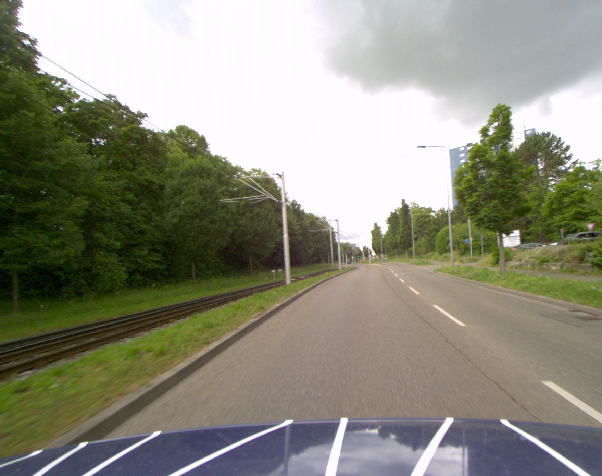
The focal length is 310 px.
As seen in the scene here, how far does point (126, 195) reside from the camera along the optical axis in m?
24.4

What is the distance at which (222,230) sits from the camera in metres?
24.7

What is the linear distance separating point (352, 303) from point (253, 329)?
5.02 meters

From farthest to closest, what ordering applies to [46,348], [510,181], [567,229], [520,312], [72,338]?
[567,229] > [510,181] > [72,338] > [46,348] > [520,312]

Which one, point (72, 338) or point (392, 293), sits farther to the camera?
point (392, 293)

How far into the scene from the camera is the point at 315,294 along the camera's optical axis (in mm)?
14530

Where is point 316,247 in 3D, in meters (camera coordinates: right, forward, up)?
(3.81, 64.61, -2.18)

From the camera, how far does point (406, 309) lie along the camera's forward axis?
938 cm

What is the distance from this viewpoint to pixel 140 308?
15.9 meters

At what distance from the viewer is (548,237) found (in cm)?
4086

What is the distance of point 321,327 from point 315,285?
1025cm

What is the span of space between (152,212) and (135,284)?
5.43m

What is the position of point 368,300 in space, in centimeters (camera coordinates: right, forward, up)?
(271, 1184, -245)

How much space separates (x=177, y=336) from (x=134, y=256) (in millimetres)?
19411

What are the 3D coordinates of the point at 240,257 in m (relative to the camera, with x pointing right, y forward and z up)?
(-7.81, 44.28, -2.88)

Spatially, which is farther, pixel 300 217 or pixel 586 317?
pixel 300 217

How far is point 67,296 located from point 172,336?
1475cm

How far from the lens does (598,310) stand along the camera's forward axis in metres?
6.57

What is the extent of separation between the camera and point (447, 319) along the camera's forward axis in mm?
7491

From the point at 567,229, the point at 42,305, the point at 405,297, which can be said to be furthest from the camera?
the point at 567,229

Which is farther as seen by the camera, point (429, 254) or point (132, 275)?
point (429, 254)

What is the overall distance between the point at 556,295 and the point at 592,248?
787 cm

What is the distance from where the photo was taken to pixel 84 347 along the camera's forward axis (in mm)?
8758
